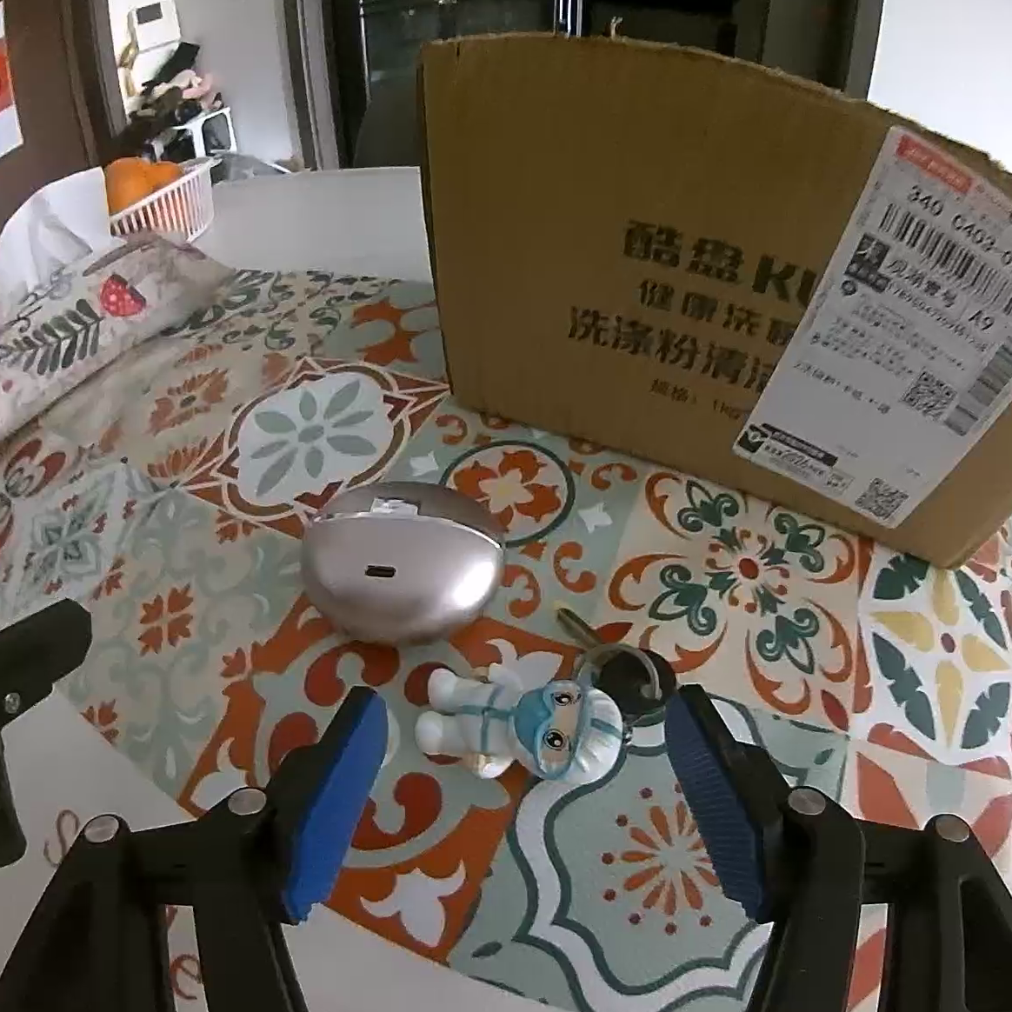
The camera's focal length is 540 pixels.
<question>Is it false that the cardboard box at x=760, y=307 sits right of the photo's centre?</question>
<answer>No.</answer>
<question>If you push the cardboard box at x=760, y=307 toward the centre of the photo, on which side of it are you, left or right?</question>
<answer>Right.</answer>
